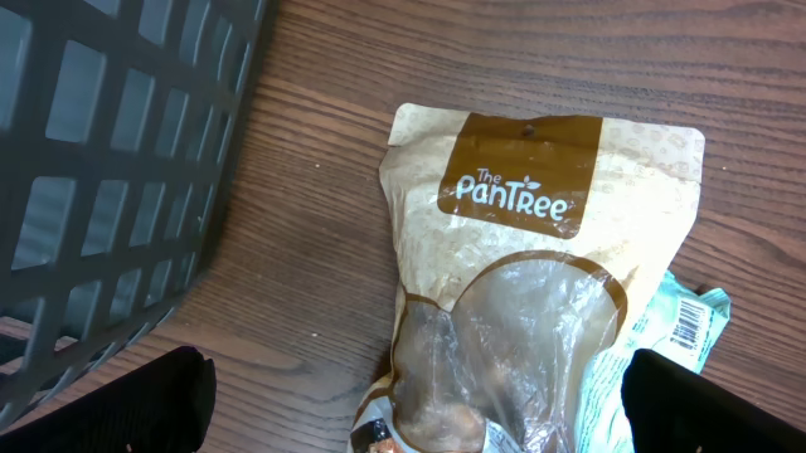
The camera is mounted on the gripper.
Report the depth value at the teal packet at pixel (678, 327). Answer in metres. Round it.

0.21 meters

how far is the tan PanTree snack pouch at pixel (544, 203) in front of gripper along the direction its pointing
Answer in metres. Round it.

0.11 meters

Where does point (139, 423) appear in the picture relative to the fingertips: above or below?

below

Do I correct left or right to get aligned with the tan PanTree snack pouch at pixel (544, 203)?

right

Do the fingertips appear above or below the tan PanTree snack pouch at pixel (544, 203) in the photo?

below

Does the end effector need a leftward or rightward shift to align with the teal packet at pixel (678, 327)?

right

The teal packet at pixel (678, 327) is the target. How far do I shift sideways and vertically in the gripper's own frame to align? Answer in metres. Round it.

right by 0.15 meters, down by 0.07 meters

